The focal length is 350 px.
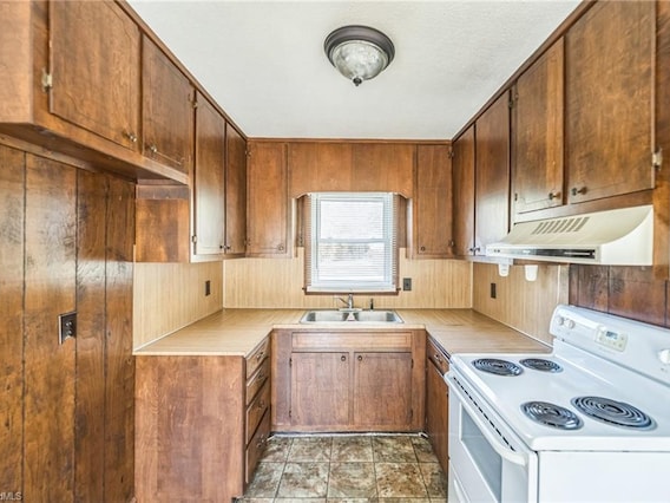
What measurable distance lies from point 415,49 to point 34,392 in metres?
2.05

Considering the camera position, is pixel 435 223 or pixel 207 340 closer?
pixel 207 340

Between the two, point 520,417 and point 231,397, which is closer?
point 520,417

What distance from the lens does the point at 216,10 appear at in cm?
135

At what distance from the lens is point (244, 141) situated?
9.56 feet

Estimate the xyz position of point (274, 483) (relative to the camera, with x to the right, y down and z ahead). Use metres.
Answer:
(-0.38, 1.45, 2.19)

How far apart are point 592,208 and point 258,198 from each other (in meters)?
2.38

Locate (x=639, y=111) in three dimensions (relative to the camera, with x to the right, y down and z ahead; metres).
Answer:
(0.92, -0.42, 1.01)

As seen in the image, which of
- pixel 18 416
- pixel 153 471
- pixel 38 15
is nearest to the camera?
pixel 38 15

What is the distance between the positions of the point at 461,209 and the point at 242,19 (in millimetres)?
1972

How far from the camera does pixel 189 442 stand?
1.93 m

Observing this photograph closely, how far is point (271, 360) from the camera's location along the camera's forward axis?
265 cm

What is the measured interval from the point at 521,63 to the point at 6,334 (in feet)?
7.86

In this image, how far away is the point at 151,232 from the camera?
1.95 metres

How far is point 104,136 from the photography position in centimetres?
126

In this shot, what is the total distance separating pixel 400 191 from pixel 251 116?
132 centimetres

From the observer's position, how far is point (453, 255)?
2.91 metres

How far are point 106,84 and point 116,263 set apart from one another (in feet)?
2.87

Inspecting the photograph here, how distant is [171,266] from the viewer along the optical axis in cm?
235

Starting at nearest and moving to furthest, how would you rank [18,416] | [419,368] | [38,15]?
[38,15], [18,416], [419,368]

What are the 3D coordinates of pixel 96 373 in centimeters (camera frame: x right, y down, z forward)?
(-109, 56, 164)

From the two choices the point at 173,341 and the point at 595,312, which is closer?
the point at 595,312

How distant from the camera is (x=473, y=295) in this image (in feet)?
10.4
